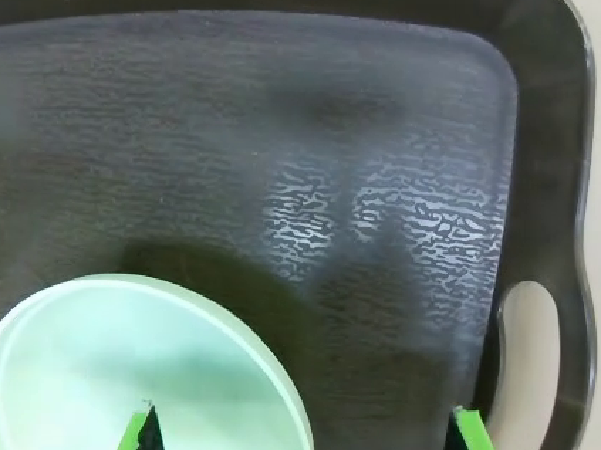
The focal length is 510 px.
(1) Does the camera see the surface at (x=542, y=183) at a greater distance than the surface at (x=343, y=345)?
Solution: no
(2) I want to know how far the small green bowl at (x=93, y=366) is from the camera. Use inches.
Solution: 6.7 inches
(3) Depth of the surface at (x=577, y=13) from the viewer? Use inches.
Solution: 5.4 inches
(4) What's the spatial distance between the surface at (x=577, y=13) and the surface at (x=350, y=7)? Use inches.
Solution: 3.0 inches
(5) So how far away from us is the surface at (x=509, y=77) in this picture? Use inches.
Solution: 6.5 inches
(6) Please report the distance between the lens and the surface at (x=350, y=7). Use inches.
Solution: 6.5 inches
(7) How far from the small green bowl at (x=93, y=366) is the surface at (x=10, y=20)? Use inches.
Solution: 5.7 inches
(8) Distance of the surface at (x=10, y=20) from the lens? Use inches.
Solution: 7.1 inches
